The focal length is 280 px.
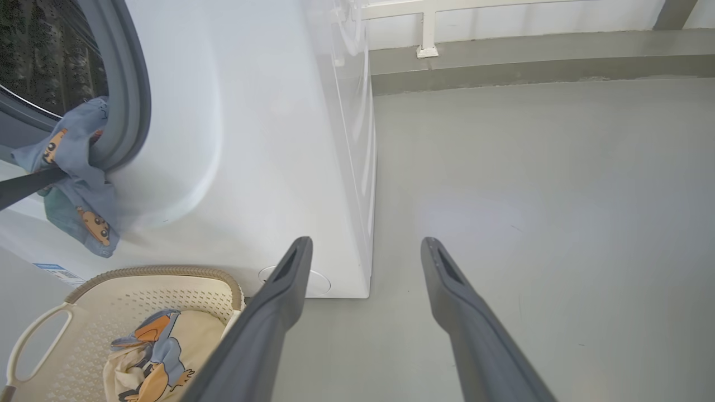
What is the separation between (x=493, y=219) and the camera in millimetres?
527

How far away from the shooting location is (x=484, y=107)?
81.6 cm

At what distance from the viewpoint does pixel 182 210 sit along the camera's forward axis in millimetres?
300

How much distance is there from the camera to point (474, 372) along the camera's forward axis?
2.28 inches

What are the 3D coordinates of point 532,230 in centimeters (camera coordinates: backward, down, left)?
(-49.7, 5.2, -31.6)

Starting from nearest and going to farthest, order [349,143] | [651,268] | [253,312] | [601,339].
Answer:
[253,312] < [349,143] < [601,339] < [651,268]

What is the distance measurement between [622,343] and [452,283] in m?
0.455

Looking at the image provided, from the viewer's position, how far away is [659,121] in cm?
66.1

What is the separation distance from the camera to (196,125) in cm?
23.1

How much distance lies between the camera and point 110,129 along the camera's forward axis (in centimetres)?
23.9

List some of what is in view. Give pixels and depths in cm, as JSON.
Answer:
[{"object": "white rail post", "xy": [428, 34], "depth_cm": 86.1}, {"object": "low grey kerb", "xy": [530, 70], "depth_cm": 84.4}, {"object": "white wall", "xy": [530, 25], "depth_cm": 90.9}]

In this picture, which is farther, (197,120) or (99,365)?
(99,365)

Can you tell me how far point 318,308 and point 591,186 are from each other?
0.586m

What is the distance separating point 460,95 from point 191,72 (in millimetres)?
856

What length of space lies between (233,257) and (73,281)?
371mm

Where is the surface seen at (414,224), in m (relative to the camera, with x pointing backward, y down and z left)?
(-0.542, 0.044, -0.111)

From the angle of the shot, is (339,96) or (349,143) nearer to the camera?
(339,96)

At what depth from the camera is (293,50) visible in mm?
168
